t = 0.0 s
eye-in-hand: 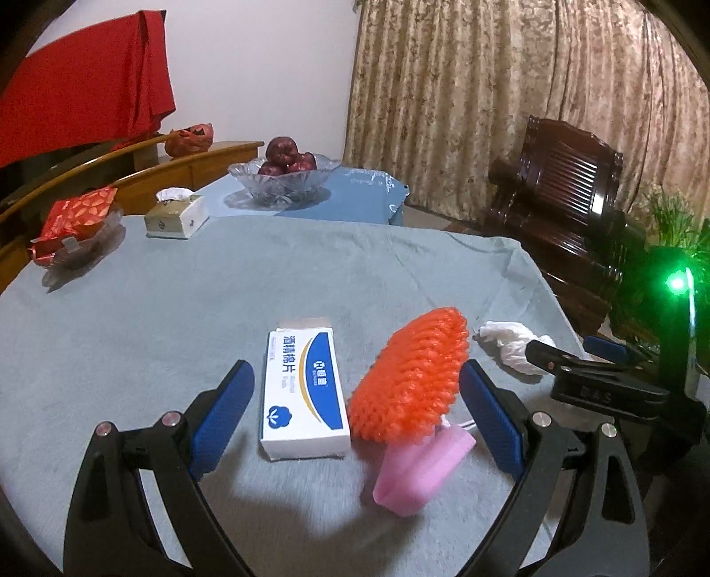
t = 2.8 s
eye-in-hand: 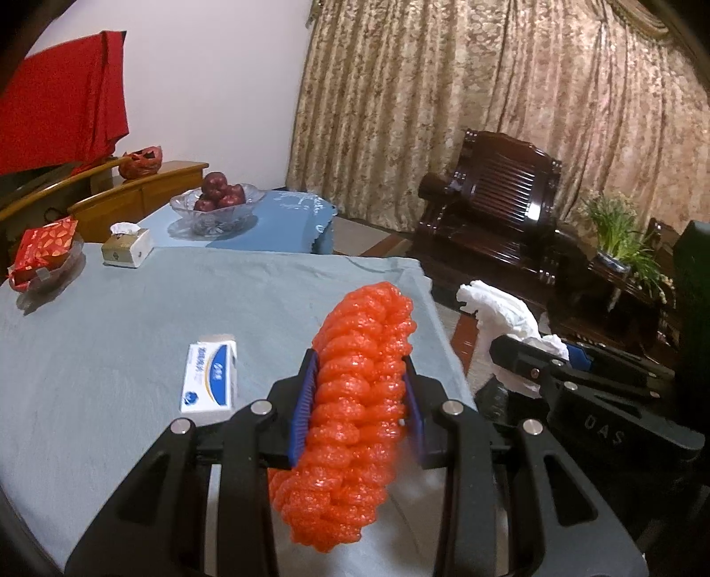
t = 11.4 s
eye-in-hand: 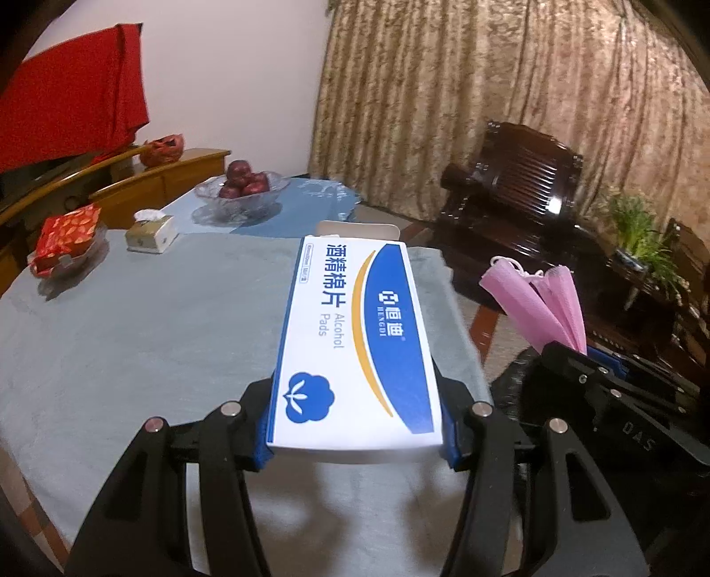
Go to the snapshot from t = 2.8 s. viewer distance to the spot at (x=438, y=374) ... 33.1 cm
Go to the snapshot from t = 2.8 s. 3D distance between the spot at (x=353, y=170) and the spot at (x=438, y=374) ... 217.0 cm
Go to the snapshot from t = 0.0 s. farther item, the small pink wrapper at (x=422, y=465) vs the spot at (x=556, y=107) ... The spot at (x=556, y=107)
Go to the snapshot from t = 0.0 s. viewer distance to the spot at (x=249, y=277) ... 34.1 cm
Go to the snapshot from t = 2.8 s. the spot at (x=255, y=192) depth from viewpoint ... 70.1 cm
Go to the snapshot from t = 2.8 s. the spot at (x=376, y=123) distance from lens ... 191.7 cm
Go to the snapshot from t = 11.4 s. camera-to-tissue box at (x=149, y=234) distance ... 46.0 cm
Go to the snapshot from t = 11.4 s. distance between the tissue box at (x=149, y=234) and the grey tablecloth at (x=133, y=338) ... 27.5 cm
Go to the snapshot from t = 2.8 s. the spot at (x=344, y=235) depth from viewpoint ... 202.6 cm
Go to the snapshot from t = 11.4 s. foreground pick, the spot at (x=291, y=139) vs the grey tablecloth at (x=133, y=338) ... The grey tablecloth at (x=133, y=338)
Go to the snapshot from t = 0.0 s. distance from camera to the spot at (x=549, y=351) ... 15.9 cm
